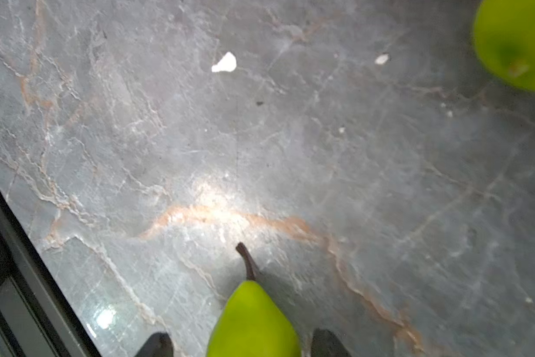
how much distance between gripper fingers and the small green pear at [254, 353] 7 mm
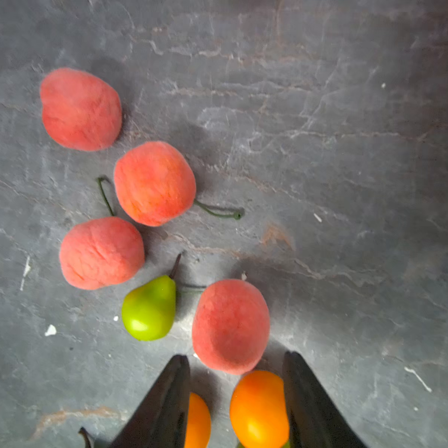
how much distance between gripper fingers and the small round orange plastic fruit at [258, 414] 48 mm
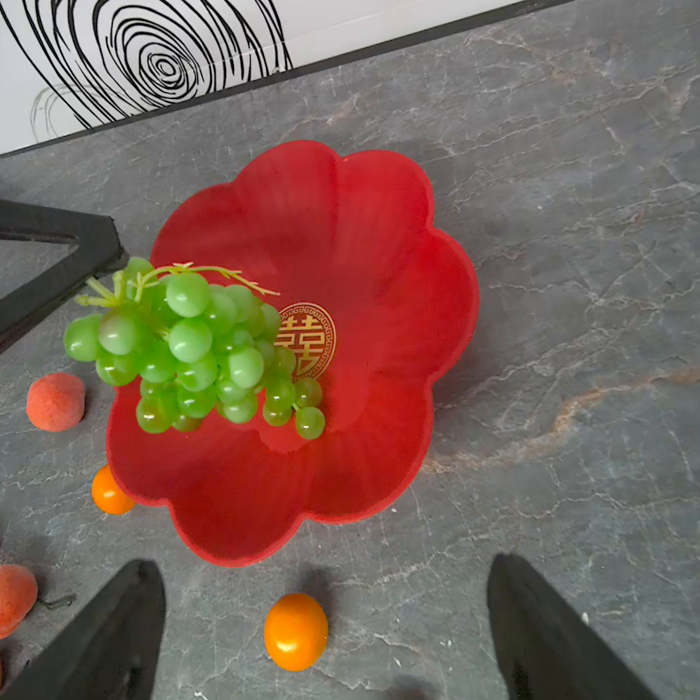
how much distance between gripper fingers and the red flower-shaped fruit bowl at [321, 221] 274 mm
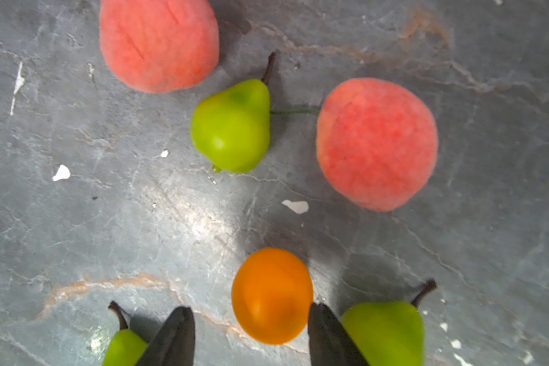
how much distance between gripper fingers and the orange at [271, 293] 14 mm
